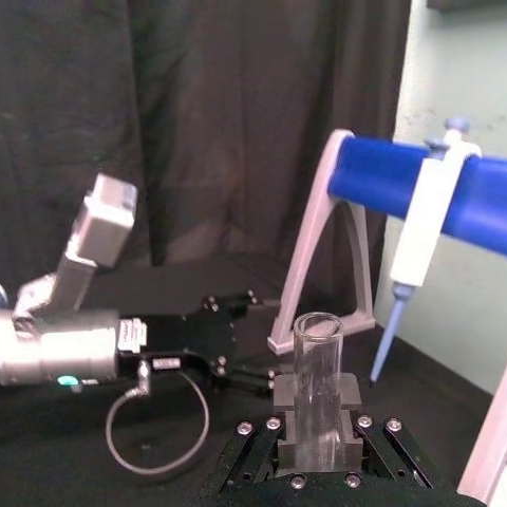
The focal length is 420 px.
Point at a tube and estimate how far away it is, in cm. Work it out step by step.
Location: (316, 458)
Endpoints: (295, 392), (339, 392)
Size in the image = 339 - 295 = 44 px
Actual size ≈ 1.5 cm
Depth = focal length · actual size / size in the image = 420 · 1.5 / 44 = 14.3 cm
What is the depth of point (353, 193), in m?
0.45
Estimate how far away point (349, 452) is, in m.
0.13
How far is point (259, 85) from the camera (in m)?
0.75
